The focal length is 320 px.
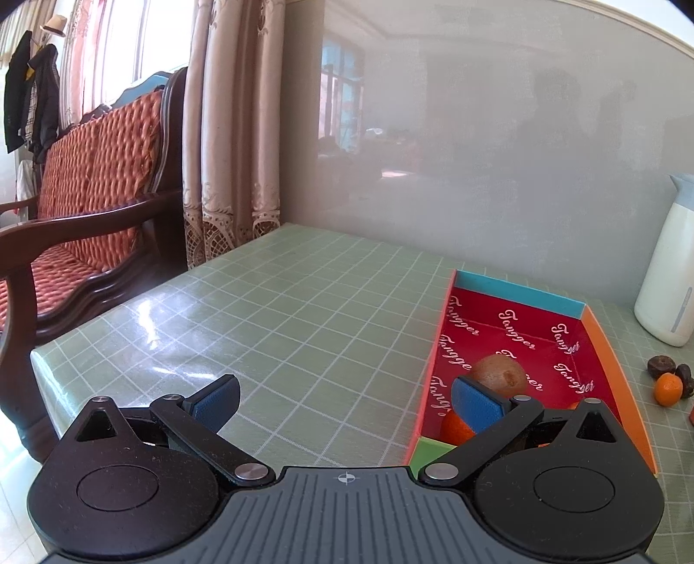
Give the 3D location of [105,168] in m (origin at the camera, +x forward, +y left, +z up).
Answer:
(0.712, 0.723, 0.393)

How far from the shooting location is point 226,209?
59.4cm

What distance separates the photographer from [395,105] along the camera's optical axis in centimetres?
50.3

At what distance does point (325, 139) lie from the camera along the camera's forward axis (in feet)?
1.919

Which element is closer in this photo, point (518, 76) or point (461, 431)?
point (461, 431)

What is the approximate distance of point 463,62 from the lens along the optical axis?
0.418 m

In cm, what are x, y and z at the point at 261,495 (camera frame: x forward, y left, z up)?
(5.2, 1.6, -3.8)

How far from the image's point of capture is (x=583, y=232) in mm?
439

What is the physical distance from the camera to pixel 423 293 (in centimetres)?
40.1

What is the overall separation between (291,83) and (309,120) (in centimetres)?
10.0

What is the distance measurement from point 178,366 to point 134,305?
0.136 metres

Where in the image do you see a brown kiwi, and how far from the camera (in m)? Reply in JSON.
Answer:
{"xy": [499, 373], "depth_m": 0.190}

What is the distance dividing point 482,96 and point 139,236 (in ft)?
2.542

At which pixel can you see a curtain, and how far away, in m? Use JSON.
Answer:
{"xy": [230, 130], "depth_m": 0.535}

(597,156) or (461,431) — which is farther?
(597,156)

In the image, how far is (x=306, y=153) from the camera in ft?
2.019

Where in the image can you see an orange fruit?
(457, 427)

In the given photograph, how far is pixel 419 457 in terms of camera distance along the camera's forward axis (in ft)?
0.476

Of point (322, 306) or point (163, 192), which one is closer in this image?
point (322, 306)

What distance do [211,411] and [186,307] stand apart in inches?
10.53

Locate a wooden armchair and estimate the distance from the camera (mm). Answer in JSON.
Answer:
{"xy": [87, 195], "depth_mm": 788}
